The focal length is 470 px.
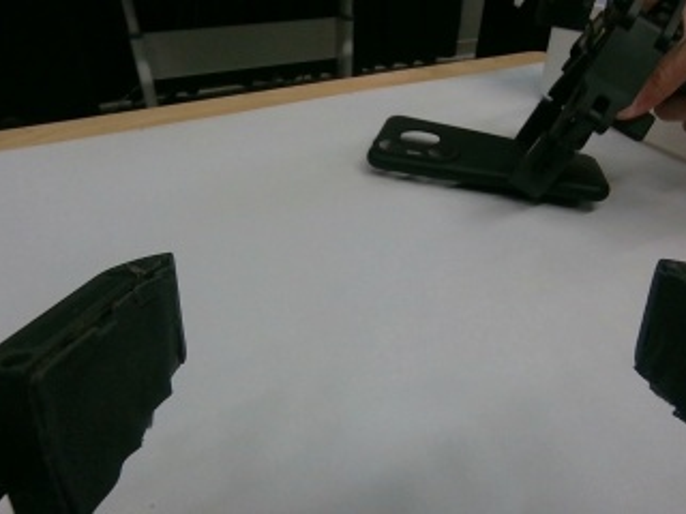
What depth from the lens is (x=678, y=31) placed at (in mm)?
232

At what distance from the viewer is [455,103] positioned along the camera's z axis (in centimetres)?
45.3

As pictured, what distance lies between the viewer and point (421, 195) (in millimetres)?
313

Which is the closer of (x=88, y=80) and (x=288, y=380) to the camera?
(x=288, y=380)

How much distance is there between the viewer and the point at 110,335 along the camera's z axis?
0.227ft

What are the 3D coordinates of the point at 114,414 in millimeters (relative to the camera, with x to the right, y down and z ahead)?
(-34, 23, 70)

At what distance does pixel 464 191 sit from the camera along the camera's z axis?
0.319 metres

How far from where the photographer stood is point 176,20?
1579 millimetres

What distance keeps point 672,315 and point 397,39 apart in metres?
2.629

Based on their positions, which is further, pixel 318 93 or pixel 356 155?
pixel 318 93

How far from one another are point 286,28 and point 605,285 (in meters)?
1.722

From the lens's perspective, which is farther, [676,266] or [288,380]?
[288,380]

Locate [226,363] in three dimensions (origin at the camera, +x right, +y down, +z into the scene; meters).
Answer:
(-0.050, 0.045, 0.202)

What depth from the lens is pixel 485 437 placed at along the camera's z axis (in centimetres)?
17.5

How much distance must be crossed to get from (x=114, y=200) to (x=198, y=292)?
11.2cm

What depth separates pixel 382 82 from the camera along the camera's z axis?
553 mm

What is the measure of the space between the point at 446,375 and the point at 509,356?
3.2cm
